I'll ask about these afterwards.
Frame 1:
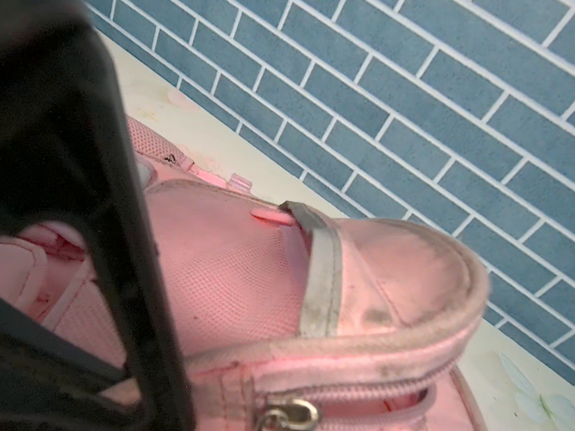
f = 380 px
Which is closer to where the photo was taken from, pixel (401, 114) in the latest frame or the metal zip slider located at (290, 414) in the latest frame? the metal zip slider located at (290, 414) in the latest frame
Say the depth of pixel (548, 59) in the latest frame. approx. 18.3 inches
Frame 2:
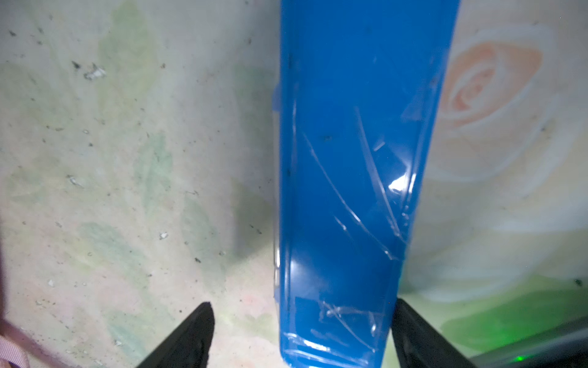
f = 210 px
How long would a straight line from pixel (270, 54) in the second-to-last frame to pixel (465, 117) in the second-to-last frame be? approx. 10.5 inches
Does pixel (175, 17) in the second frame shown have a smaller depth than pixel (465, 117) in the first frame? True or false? true
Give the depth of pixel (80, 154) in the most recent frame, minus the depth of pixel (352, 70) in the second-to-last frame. -16.9 inches
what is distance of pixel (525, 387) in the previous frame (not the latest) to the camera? approx. 17.8 inches
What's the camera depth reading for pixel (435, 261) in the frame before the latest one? approx. 5.3 inches
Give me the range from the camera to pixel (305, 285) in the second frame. approx. 3.5 inches
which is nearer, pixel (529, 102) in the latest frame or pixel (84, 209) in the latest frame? pixel (529, 102) in the latest frame
